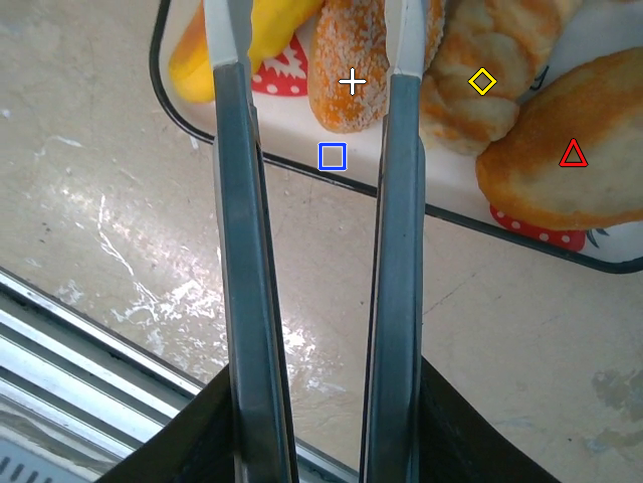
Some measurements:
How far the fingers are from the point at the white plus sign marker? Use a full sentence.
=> The gap between the jaw tips and the point at the white plus sign marker is about 14.9 centimeters.
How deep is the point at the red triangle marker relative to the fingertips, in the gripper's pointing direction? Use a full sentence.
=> The approach-axis offset between the TCP and the point at the red triangle marker is 13.1 centimeters.
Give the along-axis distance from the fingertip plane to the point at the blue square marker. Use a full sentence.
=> Projected onto the approach axis, the distance from the fingertips to the point at the blue square marker comes to 17.6 centimeters.
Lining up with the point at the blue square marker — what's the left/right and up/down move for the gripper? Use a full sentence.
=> The planar move that aligns the end effector with the point at the blue square marker is 0.3 centimeters to the right and 0.4 centimeters up.
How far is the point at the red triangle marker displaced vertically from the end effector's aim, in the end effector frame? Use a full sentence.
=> The TCP, moving up or down in the tool frame to center on the point at the red triangle marker, needs to go 1.9 centimeters up.
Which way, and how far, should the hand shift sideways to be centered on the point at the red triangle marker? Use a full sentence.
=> I need to move sideways to line up with the point at the red triangle marker, and the move is 12.7 centimeters to the right.
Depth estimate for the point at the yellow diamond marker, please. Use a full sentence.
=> The z-distance from the camera to the point at the yellow diamond marker is 20.4 centimeters.
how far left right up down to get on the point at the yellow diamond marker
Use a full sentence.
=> In the wrist camera view, aligning the jaws with the point at the yellow diamond marker takes a move of 8.0 centimeters to the right and 5.2 centimeters up.
